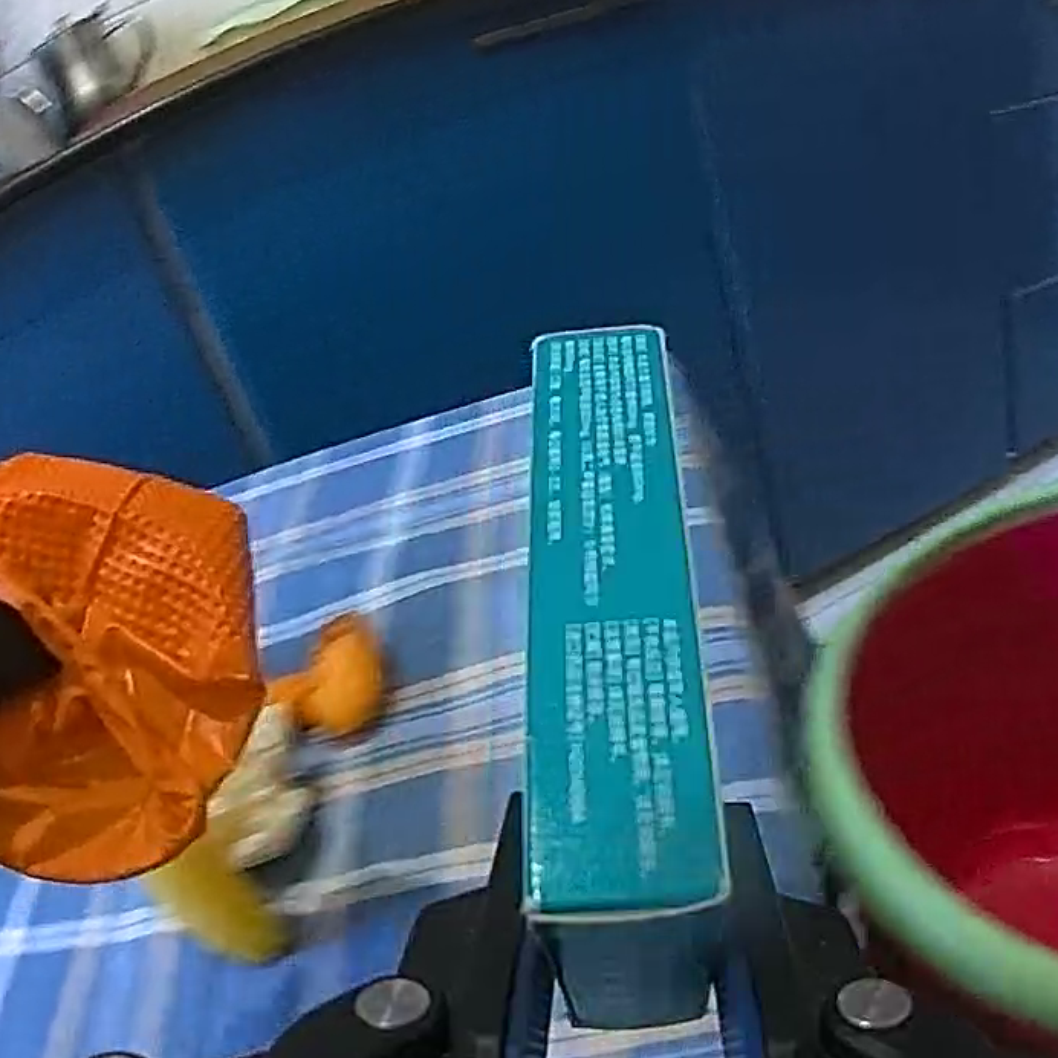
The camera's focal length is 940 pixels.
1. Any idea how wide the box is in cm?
~1.9 centimetres
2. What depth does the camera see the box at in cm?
~10.1 centimetres
